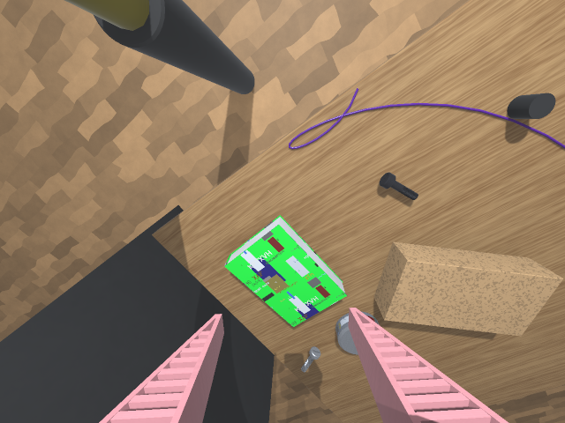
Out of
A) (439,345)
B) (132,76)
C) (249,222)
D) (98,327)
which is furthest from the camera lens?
(132,76)

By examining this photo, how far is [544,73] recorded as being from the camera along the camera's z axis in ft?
0.932

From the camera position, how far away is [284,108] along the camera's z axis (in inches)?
35.25

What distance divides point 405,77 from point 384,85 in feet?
0.088

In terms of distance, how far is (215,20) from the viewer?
796mm

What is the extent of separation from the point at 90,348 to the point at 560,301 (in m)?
0.975

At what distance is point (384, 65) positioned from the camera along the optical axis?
28.9 centimetres

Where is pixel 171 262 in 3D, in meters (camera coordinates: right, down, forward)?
(-0.420, 0.192, 0.861)

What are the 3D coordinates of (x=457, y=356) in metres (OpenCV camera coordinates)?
(0.374, 0.310, 0.485)

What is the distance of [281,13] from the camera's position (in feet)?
2.559

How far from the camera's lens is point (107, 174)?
3.399 ft

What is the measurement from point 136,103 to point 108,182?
1.306 ft

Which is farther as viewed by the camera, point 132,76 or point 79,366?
point 132,76

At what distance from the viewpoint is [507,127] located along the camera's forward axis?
0.310 m

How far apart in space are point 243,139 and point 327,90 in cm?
38.0

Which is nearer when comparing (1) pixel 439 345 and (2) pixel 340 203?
(2) pixel 340 203

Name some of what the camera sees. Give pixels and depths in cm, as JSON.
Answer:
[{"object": "book", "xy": [286, 272], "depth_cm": 37.7}, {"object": "box", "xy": [463, 289], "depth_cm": 35.0}, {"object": "bolt", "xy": [390, 181], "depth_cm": 32.3}, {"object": "cap", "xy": [531, 106], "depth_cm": 27.2}]

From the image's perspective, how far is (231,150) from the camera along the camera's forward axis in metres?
0.967
